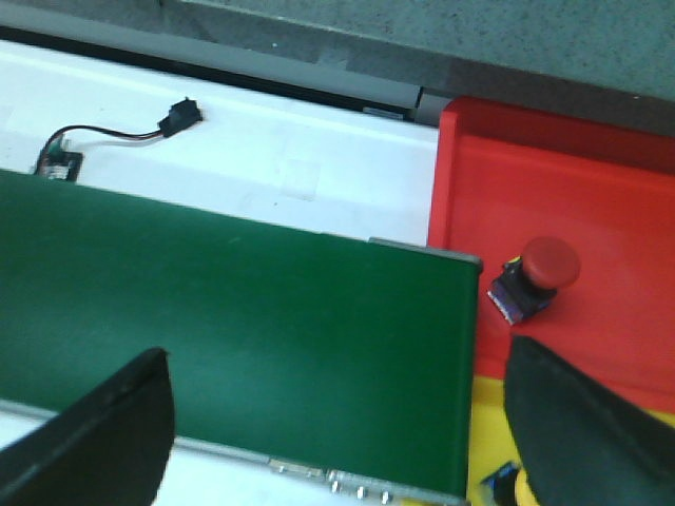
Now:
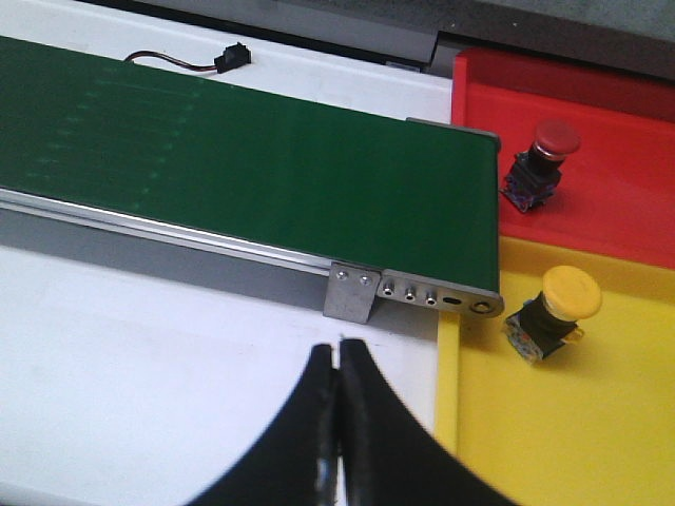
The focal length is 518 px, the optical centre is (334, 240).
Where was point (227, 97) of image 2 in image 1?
[157, 220]
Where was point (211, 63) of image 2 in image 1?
[155, 128]
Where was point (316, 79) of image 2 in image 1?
[280, 139]
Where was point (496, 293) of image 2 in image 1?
[461, 502]
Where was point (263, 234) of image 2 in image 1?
[190, 430]
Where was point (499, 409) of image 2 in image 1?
out of view
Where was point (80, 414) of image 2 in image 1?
out of view
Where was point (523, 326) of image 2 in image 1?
[497, 504]
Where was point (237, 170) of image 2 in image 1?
[164, 332]
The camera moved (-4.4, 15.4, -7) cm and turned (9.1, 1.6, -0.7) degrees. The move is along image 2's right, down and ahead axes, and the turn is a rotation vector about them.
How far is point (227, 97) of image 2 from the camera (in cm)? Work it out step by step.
Match in image 1: (157, 220)
Lens distortion: small
Without the rotation = (157, 220) rotated by (-9.1, -1.6, 0.7) degrees = (139, 301)
Disparity in y = 301 - 97 = 204 px
Pixels from centre = 301 - 240 = 61 px
Depth = (focal length · move down - pixels from centre · move ahead) / disparity = (518 · 15.4 - 61 · (-7)) / 204 = (7977.2 - (-427)) / 204 = 8404.2 / 204 = 41.2 cm
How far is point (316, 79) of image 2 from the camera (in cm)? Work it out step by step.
Match in image 1: (280, 139)
Lens distortion: small
Without the rotation = (280, 139) rotated by (-9.1, -1.6, 0.7) degrees = (267, 222)
Disparity in y = 222 - 79 = 143 px
Pixels from centre = 222 - 240 = -18 px
Depth = (focal length · move down - pixels from centre · move ahead) / disparity = (518 · 15.4 - (-18) · (-7)) / 143 = (7977.2 - 126) / 143 = 7851.2 / 143 = 54.9 cm
